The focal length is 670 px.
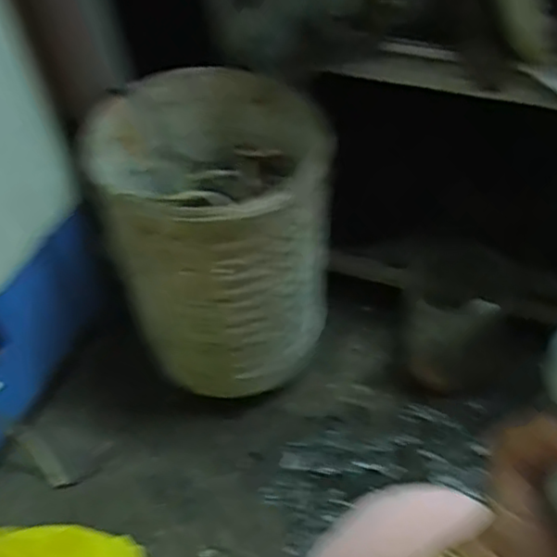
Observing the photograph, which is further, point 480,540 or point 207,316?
point 207,316

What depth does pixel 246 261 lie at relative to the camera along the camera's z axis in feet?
2.415

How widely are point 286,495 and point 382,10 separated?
1.969ft

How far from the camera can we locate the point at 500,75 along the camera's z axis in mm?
682

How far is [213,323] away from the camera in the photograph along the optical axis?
31.17 inches

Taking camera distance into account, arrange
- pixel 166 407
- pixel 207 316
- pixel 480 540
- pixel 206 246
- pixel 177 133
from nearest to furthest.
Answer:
pixel 480 540 < pixel 206 246 < pixel 207 316 < pixel 177 133 < pixel 166 407

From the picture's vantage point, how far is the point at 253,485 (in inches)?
34.67

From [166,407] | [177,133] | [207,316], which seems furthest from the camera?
[166,407]

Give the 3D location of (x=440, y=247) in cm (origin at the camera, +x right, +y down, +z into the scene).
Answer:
(22.0, -3.9, 91.1)

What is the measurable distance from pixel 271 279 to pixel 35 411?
16.95 inches

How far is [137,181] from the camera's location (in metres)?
0.857

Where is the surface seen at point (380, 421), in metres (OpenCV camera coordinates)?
(0.144, 0.202, 0.925)

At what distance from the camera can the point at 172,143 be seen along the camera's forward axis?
0.879 m

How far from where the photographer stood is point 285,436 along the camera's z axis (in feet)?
3.018

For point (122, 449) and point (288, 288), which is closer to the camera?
point (288, 288)

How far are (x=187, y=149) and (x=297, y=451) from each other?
42.6cm

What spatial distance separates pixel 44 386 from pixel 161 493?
0.249 meters

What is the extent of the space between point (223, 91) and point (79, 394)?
1.580ft

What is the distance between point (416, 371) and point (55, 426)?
0.516m

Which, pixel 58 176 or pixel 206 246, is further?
pixel 58 176

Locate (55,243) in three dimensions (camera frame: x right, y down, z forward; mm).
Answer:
(-303, -45, 938)

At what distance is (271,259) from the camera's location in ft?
2.423

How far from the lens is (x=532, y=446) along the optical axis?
0.937ft
